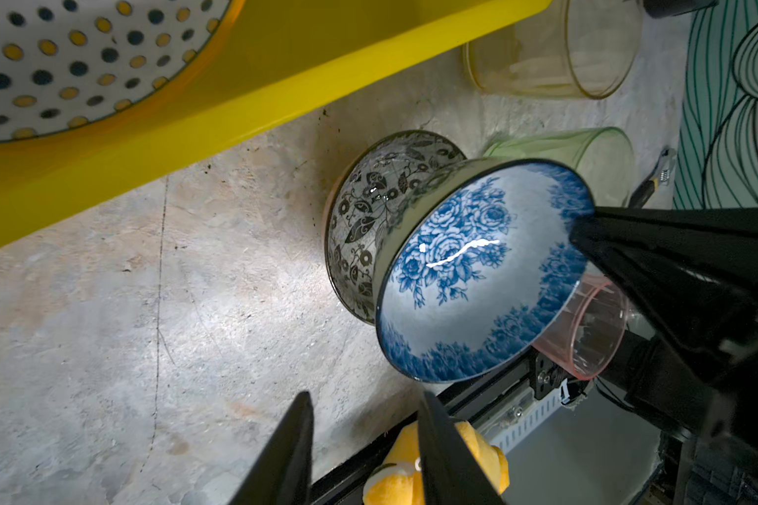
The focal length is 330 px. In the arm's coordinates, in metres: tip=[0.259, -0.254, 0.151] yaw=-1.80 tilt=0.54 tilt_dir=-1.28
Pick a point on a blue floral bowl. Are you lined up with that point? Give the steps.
Blue floral bowl: pixel (479, 265)
Going straight down, the gripper lands at: (259, 256)
Gap right in the image: about 0.117 m
Gap up in the image: about -0.001 m
Image right, in the arm's axes = (cos(yaw), sin(yaw)) = (cos(-1.80), sin(-1.80)) = (-0.227, -0.974)
Image up, in the arm's axes = (-sin(yaw), cos(yaw)) = (0.974, -0.227)
Move = gap right * image right + gap up * image up = 0.117 * (-0.227, -0.974) + (-0.001) * (0.974, -0.227) = (-0.028, -0.114) m
Goal = tip + move = (0.259, -0.254) + (-0.028, -0.114) = (0.231, -0.368) m
Distance to move = sqrt((-0.028)^2 + (-0.114)^2) = 0.117 m
Lined up (within 0.02 m)? 0.117 >= 0.02, so no
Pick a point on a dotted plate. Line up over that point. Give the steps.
Dotted plate: pixel (34, 45)
Going straight down, the gripper lands at: (259, 256)
Gap right in the image: about -0.084 m
Gap up in the image: about 0.103 m
Image right, in the arm's axes = (cos(yaw), sin(yaw)) = (cos(-1.80), sin(-1.80)) = (-0.227, -0.974)
Image up, in the arm's axes = (-sin(yaw), cos(yaw)) = (0.974, -0.227)
Move = gap right * image right + gap up * image up = -0.084 * (-0.227, -0.974) + 0.103 * (0.974, -0.227) = (0.119, 0.058) m
Goal = tip + move = (0.259, -0.254) + (0.119, 0.058) = (0.378, -0.196) m
Distance to move = sqrt(0.119^2 + 0.058^2) = 0.132 m
Lined up before the move (within 0.02 m)? 0.132 >= 0.02, so no
